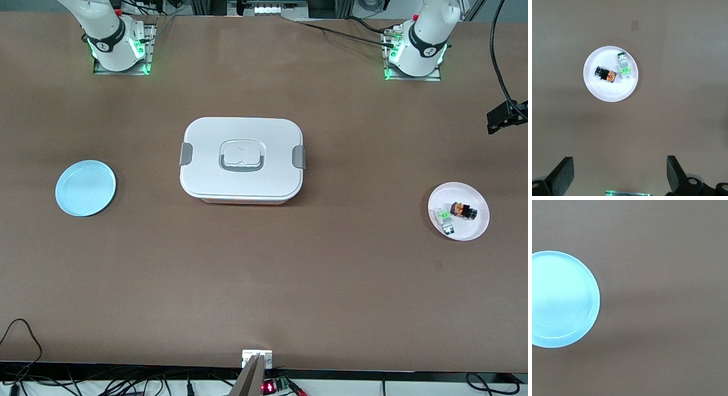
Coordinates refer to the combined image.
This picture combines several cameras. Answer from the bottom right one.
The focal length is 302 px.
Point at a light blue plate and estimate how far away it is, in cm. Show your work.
Pixel: (550, 299)
Edges: (550, 251), (550, 348)
Apparent size = 348 - 251 = 97 px
Real size ≈ 18.6 cm
Depth = focal length * real size / apparent size = 302 * 18.6 / 97 = 57.9 cm
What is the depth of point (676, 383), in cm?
62.1
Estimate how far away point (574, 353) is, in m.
0.604
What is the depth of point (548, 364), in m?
0.608
